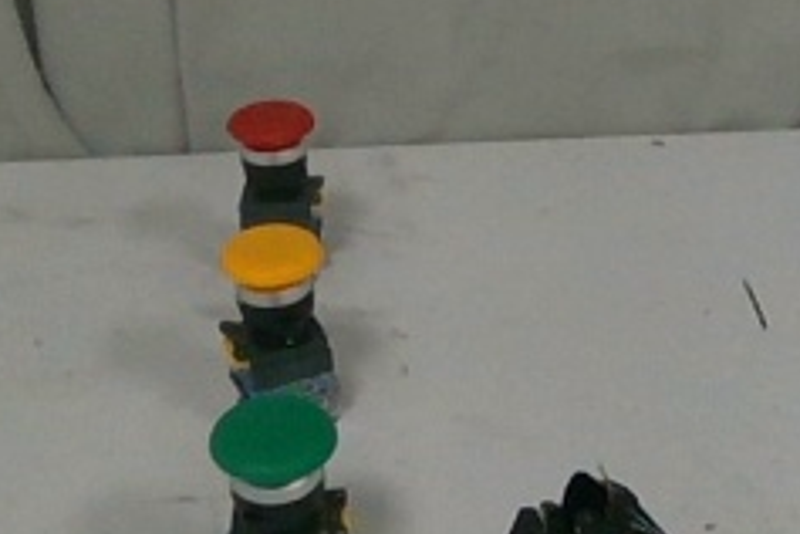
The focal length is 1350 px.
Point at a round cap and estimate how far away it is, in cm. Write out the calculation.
Pixel: (278, 123)
Opposite edges: (227, 126), (312, 126)
Apparent size = 312 - 227 = 85 px
Real size ~ 3.6 cm
Depth = focal length * real size / apparent size = 1350 * 3.6 / 85 = 57.2 cm
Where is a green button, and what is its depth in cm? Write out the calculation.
Pixel: (271, 437)
Opposite edges: (210, 439), (335, 439)
Apparent size = 335 - 210 = 125 px
Real size ~ 3.7 cm
Depth = focal length * real size / apparent size = 1350 * 3.7 / 125 = 40.0 cm
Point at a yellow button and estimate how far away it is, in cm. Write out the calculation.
Pixel: (271, 258)
Opposite edges: (224, 258), (322, 258)
Apparent size = 322 - 224 = 98 px
Real size ~ 3.6 cm
Depth = focal length * real size / apparent size = 1350 * 3.6 / 98 = 49.6 cm
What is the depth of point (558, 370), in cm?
55.1
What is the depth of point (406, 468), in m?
0.502
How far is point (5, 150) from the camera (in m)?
0.707
